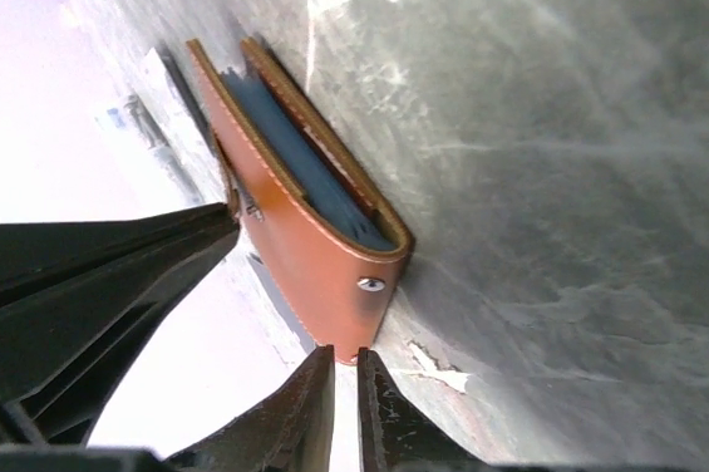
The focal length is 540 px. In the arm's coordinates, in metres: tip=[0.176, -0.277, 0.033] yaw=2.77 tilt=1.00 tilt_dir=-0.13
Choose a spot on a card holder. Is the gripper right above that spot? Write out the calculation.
Card holder: at (335, 276)
Where the gripper would land: (412, 317)
Gap right in the picture: about -0.015 m
Gap up in the picture: about 0.017 m
Picture right, in the arm's axes = (cos(yaw), sin(yaw)) = (cos(2.77), sin(2.77)) = (-0.932, 0.363)
Picture up, in the arm's axes = (-sin(yaw), cos(yaw)) = (-0.363, -0.932)
Move = gap right * picture right + gap up * picture up = -0.015 * (-0.932, 0.363) + 0.017 * (-0.363, -0.932) = (0.008, -0.021) m
New position = tip + move = (0.176, -0.277) + (0.008, -0.021) = (0.184, -0.298) m
Distance to move = sqrt(0.008^2 + (-0.021)^2) = 0.022 m
Lined up (within 0.02 m)? 0.022 >= 0.02, so no
